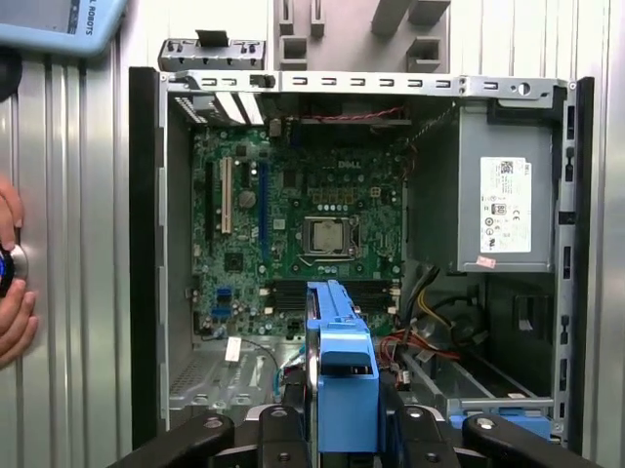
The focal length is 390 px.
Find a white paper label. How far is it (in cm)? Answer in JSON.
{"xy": [504, 175], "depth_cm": 31.1}
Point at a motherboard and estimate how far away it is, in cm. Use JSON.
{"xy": [298, 207], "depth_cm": 44.5}
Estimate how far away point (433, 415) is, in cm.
10.7
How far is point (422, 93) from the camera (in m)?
0.292
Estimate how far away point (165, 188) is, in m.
0.294
